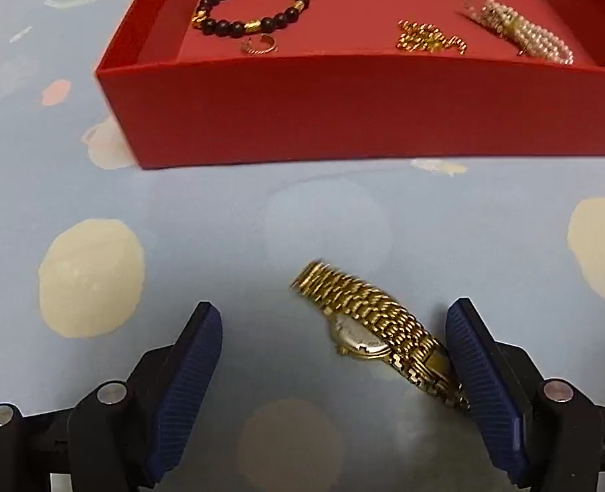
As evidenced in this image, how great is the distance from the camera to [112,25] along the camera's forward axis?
0.691ft

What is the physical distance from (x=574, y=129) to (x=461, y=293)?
0.271 ft

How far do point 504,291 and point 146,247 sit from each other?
123mm

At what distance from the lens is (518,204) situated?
14.1 centimetres

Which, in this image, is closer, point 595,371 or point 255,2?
point 595,371

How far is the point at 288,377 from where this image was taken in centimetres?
11.8

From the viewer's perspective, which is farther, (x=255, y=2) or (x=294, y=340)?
(x=255, y=2)

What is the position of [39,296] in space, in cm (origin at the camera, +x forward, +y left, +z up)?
(13.1, 9.7, -2.1)

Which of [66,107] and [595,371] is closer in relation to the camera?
[595,371]

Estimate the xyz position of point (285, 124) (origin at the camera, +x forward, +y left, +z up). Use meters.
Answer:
(0.133, 0.006, 0.040)

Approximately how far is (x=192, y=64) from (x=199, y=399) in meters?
0.092

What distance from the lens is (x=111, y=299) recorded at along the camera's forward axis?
130 mm

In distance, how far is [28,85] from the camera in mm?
189

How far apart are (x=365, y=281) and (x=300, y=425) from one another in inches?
1.90

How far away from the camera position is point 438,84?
0.385 feet

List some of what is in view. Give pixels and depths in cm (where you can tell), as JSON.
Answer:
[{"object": "small gold chain", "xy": [429, 38]}, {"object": "red tray", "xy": [385, 118], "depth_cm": 13.2}, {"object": "gold watch", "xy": [375, 333], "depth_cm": 11.9}, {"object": "gold ring", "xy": [259, 45]}, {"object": "dark bead bracelet", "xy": [252, 8]}]

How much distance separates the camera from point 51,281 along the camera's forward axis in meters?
0.133

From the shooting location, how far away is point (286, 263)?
0.441ft
